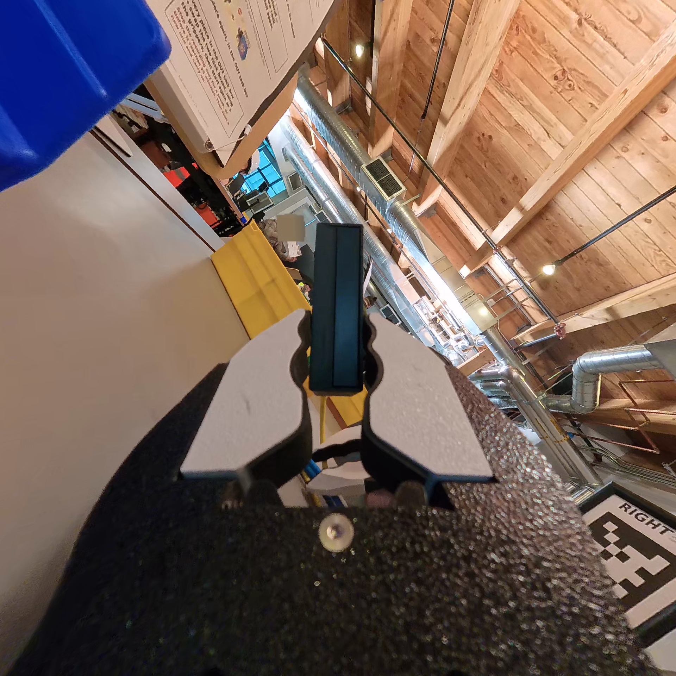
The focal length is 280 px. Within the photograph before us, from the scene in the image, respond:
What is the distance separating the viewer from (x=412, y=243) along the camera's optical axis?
4084 mm

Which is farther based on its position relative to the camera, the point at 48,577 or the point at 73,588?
the point at 48,577

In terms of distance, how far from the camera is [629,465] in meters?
3.17

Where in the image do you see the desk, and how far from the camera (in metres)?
[91,292], 0.157 metres

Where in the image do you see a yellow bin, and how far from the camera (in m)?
[256,281], 0.456 m

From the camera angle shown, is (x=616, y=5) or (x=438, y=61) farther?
(x=438, y=61)

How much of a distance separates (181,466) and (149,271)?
0.23m

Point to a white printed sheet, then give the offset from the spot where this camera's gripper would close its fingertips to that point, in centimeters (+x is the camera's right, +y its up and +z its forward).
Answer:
(233, 55), offset (-12.8, 33.7, 20.5)

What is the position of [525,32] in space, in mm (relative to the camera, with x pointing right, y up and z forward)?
(1492, 2423, 2252)

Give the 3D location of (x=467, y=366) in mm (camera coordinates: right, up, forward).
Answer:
(1914, -423, 4185)

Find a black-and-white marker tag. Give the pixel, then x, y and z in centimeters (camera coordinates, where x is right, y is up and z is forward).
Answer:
[636,563], at (58.1, -43.9, 55.2)

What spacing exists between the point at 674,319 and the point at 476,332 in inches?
68.63

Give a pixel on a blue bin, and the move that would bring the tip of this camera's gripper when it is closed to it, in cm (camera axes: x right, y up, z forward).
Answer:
[66,73], offset (-7.6, 6.3, -6.4)

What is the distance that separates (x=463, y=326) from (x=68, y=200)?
438.4 centimetres

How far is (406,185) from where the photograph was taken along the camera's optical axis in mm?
4761

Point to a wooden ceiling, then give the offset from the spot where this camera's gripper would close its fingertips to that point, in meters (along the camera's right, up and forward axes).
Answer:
(549, 127), offset (1.858, 1.838, 2.354)

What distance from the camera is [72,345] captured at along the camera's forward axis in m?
0.12

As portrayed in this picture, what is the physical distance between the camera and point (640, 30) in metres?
1.74

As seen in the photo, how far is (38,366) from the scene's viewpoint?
0.10 m

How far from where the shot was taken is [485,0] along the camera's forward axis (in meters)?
2.03

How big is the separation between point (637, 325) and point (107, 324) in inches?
160.72

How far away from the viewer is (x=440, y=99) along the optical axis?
132.21 inches
